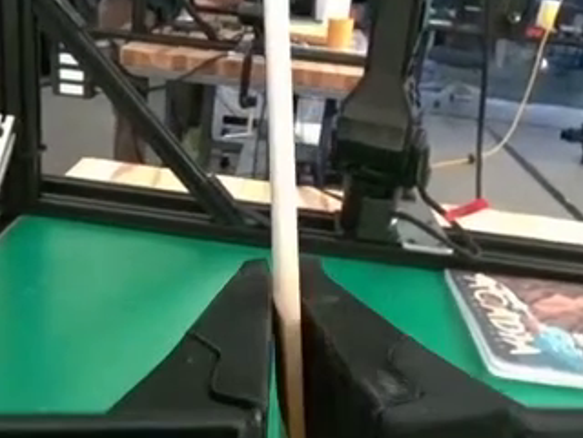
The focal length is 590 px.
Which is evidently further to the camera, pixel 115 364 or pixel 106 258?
pixel 106 258

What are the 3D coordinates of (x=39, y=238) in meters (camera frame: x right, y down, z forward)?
(-0.240, 0.018, 0.545)

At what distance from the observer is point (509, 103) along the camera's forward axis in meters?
4.237

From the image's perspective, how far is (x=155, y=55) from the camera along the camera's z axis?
1.512 metres

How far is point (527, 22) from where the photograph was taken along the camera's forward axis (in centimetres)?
362.1

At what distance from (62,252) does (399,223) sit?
32.9cm

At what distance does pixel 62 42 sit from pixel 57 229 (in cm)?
17.9

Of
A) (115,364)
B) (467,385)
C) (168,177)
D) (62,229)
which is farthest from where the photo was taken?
(168,177)

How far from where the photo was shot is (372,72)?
0.534 m

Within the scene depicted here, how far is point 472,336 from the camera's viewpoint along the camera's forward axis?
0.495 metres

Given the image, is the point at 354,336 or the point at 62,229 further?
the point at 62,229

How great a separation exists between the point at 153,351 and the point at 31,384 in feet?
0.281

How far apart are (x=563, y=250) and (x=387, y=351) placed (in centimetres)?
62.6

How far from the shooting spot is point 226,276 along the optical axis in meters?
0.529

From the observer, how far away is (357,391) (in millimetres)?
65

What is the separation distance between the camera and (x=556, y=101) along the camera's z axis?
4277 millimetres

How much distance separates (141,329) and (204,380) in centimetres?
39.9

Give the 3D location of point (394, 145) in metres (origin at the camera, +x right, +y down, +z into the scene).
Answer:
(0.093, -0.068, 0.557)

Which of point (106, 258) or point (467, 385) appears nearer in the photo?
point (467, 385)

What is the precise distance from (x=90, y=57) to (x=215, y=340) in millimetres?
522

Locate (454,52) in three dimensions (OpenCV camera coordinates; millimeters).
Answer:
(1086, -1125, 4070)

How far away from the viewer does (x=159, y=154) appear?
562mm

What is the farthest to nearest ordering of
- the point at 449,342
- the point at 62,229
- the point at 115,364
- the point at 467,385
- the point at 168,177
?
1. the point at 168,177
2. the point at 62,229
3. the point at 449,342
4. the point at 115,364
5. the point at 467,385
